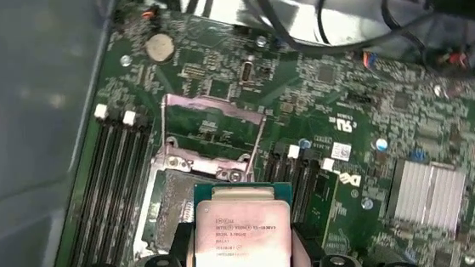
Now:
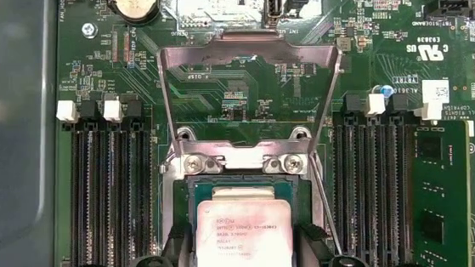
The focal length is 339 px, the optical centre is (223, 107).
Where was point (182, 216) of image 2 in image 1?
[158, 193]
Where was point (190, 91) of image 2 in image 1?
[181, 114]
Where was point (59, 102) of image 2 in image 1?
[98, 105]
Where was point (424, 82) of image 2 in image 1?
[335, 143]
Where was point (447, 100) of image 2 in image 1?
[347, 159]
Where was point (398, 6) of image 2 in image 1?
[330, 90]
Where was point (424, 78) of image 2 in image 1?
[335, 141]
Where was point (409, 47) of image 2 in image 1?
[330, 118]
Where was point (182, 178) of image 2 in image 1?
[163, 169]
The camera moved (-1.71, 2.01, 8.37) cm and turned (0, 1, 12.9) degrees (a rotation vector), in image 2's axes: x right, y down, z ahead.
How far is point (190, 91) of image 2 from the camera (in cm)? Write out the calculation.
Match in image 1: (181, 114)
Lens distortion: small
With the camera's turn undone = (181, 114) rotated by (0, -1, -12.9) degrees = (178, 124)
Disparity in y = 124 − 91 = 33 px
Pixels from centre = 124 − 107 = 17 px
Depth = (focal length × move down − pixels from centre × move ahead) / disparity = (339 × 2.01 − 17 × 8.37) / 33 = (681.39 − 142.29) / 33 = 539.1 / 33 = 16.3 cm
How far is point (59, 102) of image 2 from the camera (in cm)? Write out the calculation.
Match in image 1: (98, 105)
Lens distortion: small
With the camera's turn undone = (98, 105) rotated by (0, -1, -12.9) degrees = (94, 134)
Disparity in x = 94 − 59 = 35 px
Pixels from centre = 94 − 223 = -129 px
Depth = (focal length × move right − pixels from centre × move ahead) / disparity = (339 × (-1.71) − (-129) × 8.37) / 35 = (-579.69 − (-1079.73)) / 35 = 500.04 / 35 = 14.3 cm
